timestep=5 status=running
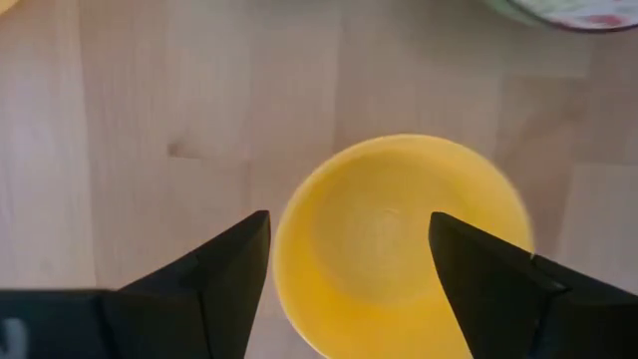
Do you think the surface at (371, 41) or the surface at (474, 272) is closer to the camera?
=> the surface at (474, 272)
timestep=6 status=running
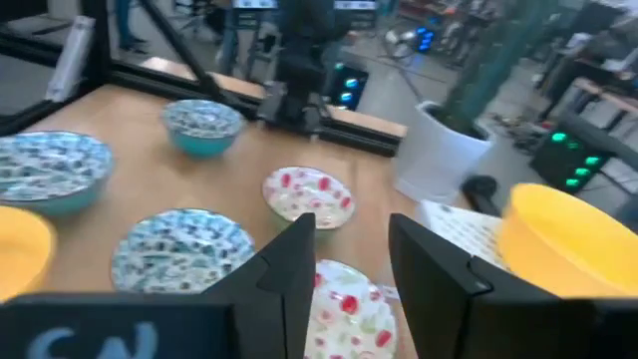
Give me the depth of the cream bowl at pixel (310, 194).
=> about 19.9 in
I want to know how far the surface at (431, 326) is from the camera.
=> about 2.9 in
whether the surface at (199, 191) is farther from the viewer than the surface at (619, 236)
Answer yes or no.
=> yes
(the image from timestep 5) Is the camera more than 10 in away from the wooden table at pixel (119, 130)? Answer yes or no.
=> no
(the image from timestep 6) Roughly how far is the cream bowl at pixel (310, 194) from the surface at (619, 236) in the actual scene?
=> about 14.0 in
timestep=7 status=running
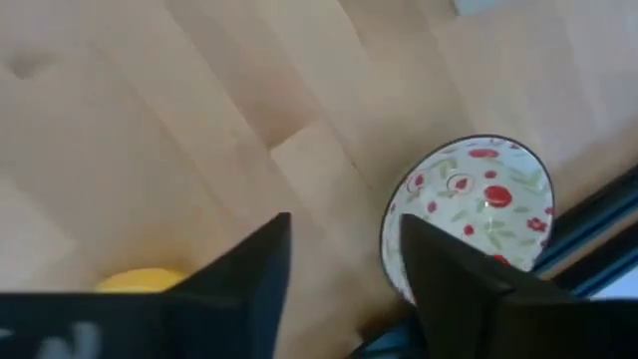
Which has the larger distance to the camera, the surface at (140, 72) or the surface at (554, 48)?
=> the surface at (554, 48)
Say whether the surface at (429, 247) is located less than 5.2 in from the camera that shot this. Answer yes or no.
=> yes
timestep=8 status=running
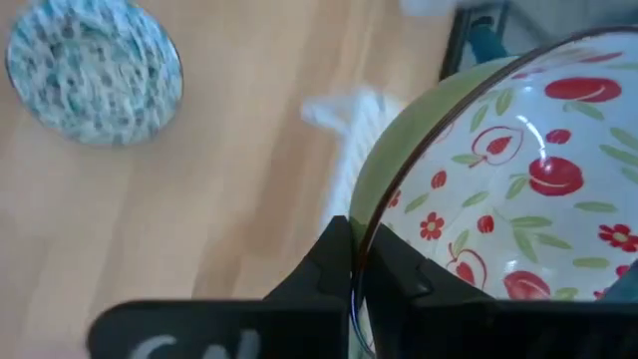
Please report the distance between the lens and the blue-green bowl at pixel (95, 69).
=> about 11.3 in
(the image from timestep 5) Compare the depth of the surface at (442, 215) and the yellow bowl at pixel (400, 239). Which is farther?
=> the yellow bowl at pixel (400, 239)
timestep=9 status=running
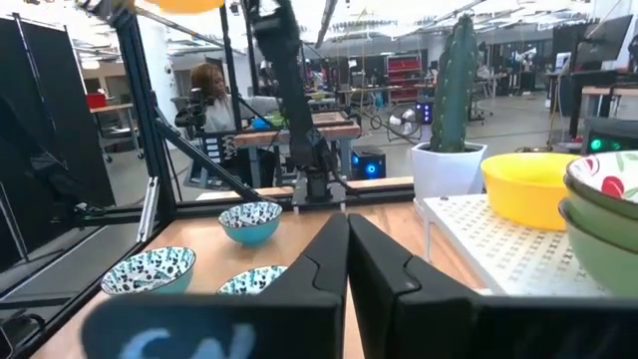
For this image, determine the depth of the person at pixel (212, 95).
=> about 98.4 in
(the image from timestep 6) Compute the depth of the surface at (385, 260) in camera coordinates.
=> about 18.3 in
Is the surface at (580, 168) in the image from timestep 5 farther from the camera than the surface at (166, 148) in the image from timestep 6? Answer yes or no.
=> no
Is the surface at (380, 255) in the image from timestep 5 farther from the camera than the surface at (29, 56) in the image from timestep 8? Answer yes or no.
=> no
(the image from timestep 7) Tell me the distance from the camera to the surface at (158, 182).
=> about 8.7 in
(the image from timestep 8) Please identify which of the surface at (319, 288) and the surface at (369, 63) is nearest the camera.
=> the surface at (319, 288)
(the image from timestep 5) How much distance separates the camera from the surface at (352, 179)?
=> about 7.0 in
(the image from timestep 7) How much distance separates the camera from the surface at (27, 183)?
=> about 8.2 in
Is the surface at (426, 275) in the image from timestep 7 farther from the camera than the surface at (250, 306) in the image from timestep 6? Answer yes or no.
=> yes
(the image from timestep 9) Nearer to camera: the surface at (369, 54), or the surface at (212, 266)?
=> the surface at (212, 266)
